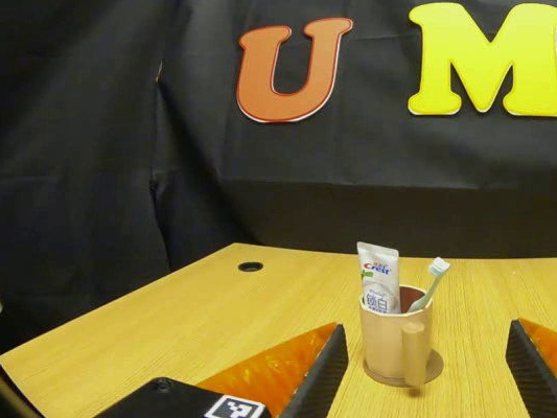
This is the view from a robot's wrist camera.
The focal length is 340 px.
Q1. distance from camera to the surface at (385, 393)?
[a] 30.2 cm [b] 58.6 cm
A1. [a] 30.2 cm

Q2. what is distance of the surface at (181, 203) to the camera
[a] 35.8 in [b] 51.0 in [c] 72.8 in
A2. [a] 35.8 in

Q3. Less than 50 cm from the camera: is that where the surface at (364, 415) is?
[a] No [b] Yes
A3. [b] Yes

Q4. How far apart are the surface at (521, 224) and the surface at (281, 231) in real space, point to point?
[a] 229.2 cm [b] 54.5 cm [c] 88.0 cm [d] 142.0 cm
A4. [b] 54.5 cm

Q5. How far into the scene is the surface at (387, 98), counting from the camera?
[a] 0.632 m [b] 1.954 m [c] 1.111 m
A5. [a] 0.632 m

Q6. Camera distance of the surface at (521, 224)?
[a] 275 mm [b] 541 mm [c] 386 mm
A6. [b] 541 mm

